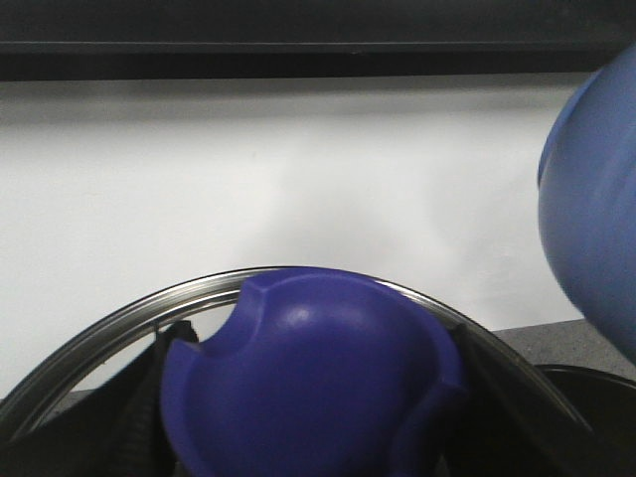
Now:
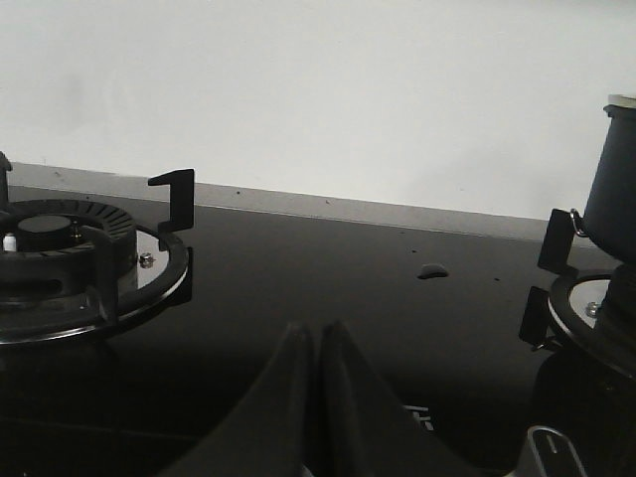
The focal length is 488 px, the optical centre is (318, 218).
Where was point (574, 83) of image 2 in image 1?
[427, 223]
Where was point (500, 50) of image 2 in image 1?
[343, 205]
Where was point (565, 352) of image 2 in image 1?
out of view
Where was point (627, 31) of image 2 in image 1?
[475, 164]
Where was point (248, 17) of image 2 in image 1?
[13, 221]
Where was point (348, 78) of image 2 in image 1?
[170, 261]
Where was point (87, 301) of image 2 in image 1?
out of view
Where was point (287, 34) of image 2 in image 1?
[75, 231]
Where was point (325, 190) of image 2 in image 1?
hidden
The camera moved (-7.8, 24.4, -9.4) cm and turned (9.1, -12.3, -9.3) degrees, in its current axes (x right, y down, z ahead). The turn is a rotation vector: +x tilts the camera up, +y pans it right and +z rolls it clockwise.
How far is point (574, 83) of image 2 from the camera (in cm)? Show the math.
In image 1: (427, 223)
Lens distortion: small
Corrected for the turn = (427, 223) rotated by (-9.1, 12.3, 9.3) degrees = (538, 333)
Parallax in y = 333 - 83 = 250 px
Pixels from centre = 333 - 218 = 115 px
Depth = (focal length × move down - pixels from centre × move ahead) / parallax = (488 × 24.4 - 115 × (-9.4)) / 250 = (11907.2 - (-1081)) / 250 = 12988.2 / 250 = 52.0 cm
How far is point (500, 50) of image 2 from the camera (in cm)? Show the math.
In image 1: (343, 205)
Lens distortion: small
Corrected for the turn = (343, 205) rotated by (-9.1, 12.3, 9.3) degrees = (447, 297)
Parallax in y = 297 - 50 = 247 px
Pixels from centre = 297 - 218 = 79 px
Depth = (focal length × move down - pixels from centre × move ahead) / parallax = (488 × 24.4 - 79 × (-9.4)) / 247 = (11907.2 - (-742.6)) / 247 = 12649.8 / 247 = 51.2 cm
